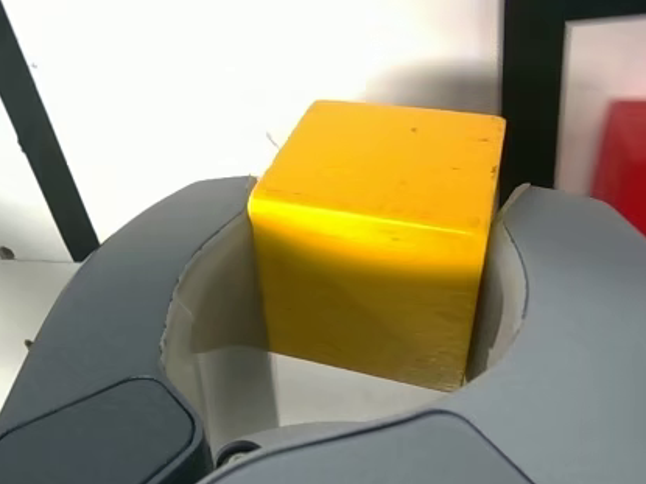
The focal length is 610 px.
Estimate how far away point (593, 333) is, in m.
0.073
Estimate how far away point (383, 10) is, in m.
0.183
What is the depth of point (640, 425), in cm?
6.1
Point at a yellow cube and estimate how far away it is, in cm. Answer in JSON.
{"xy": [371, 207], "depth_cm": 10.1}
